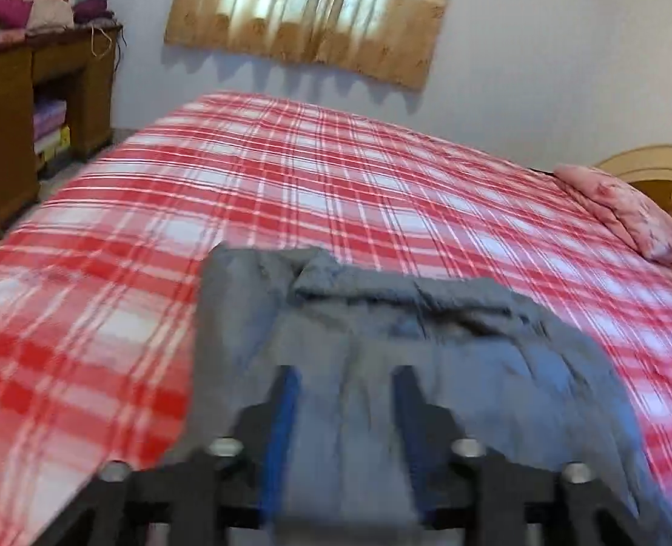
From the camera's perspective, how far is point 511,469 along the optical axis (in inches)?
2.72

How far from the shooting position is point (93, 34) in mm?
1302

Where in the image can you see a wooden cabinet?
[5, 116]

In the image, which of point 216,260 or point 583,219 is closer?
point 216,260

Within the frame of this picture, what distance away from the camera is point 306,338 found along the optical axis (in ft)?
0.965

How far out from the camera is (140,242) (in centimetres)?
37.5

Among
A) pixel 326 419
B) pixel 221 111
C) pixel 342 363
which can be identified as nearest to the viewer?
pixel 326 419

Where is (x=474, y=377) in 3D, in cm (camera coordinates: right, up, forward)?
(12.2, -9.2, 30.2)

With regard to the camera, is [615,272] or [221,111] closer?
[615,272]

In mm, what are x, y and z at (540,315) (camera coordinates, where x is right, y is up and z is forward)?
(247, -51, 398)

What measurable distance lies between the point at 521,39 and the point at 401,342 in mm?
2192

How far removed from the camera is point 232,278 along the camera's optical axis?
30.6cm

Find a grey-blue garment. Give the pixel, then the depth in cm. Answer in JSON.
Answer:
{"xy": [349, 406], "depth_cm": 25.3}

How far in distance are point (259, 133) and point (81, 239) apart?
51.7 centimetres

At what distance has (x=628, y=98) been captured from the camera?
1.305 metres

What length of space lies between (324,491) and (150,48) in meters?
2.330

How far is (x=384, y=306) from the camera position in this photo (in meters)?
0.353

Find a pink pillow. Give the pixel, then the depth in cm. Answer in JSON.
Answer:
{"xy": [624, 212], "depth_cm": 91.6}

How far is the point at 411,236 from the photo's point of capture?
0.546 m

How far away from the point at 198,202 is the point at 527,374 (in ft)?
1.466

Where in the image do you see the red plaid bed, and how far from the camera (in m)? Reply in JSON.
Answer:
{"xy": [278, 176], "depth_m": 0.597}
